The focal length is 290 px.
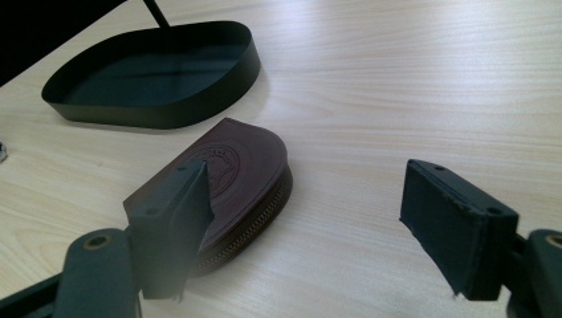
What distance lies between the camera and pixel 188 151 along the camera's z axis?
20.9 centimetres

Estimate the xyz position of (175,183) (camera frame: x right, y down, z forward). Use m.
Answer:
(-0.030, 0.007, 0.083)

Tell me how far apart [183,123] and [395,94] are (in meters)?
0.190

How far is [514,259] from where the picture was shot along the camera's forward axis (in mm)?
65

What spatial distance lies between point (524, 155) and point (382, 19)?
209mm

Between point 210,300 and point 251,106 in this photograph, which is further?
point 251,106

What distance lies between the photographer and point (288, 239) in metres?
0.175

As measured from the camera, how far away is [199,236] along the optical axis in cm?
9.1

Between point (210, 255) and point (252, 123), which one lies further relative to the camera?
point (252, 123)

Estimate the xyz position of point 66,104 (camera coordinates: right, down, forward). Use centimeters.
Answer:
(-23.5, -6.0, 31.5)

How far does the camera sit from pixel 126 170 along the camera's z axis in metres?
0.257

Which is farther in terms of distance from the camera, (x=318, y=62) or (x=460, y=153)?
(x=318, y=62)

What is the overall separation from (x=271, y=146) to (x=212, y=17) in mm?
341

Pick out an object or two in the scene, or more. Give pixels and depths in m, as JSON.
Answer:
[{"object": "pouch", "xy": [241, 170], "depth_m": 0.184}]

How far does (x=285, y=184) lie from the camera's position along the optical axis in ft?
0.613

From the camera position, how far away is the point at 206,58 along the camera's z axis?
35.4cm

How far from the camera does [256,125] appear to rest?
0.251m
